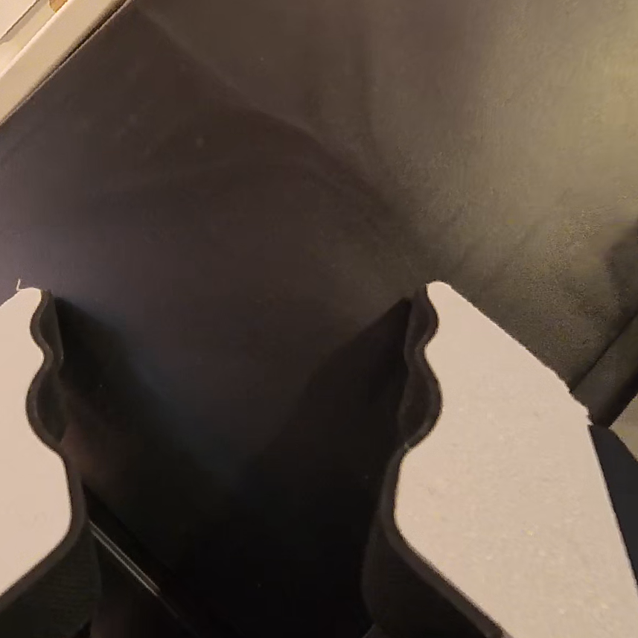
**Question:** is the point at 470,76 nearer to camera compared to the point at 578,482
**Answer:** nope

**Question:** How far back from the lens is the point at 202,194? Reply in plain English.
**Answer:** The distance from the camera to the point at 202,194 is 14.5 centimetres.

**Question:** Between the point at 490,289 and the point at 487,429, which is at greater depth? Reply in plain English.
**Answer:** Of the two, the point at 490,289 and the point at 487,429, the farther is the point at 490,289.

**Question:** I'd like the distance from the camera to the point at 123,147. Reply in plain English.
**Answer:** The camera depth at the point at 123,147 is 14.5 centimetres.

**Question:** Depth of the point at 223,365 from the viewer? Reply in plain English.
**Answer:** The range from the camera to the point at 223,365 is 13.7 centimetres.

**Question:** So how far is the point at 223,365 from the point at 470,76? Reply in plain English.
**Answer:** The estimated distance from the point at 470,76 to the point at 223,365 is 9.6 centimetres.

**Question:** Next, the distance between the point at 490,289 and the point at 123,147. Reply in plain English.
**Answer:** The point at 490,289 and the point at 123,147 are 9.6 centimetres apart.

